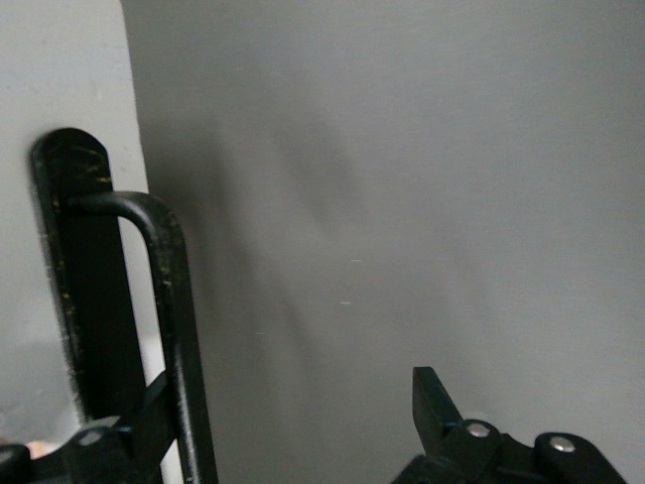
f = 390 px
Question: Need the closer of the surface at (436, 468) and the surface at (545, 254) to the camera.
Answer: The surface at (436, 468)

Question: Depth estimate for the surface at (465, 71), please.
Answer: 23.7 cm

Question: Work out which of the surface at (32, 255) and the surface at (351, 408) is closer to the camera.
Answer: The surface at (32, 255)

Question: Not the pixel distance, the real one: how far is the surface at (436, 468) from the surface at (286, 142)?
Answer: 22.4 cm

Question: Checking: how far is the surface at (309, 68) from my camera right now?
Answer: 25.4 cm

Question: I want to know how far the surface at (286, 142) is from the camera.
Answer: 26.8 cm

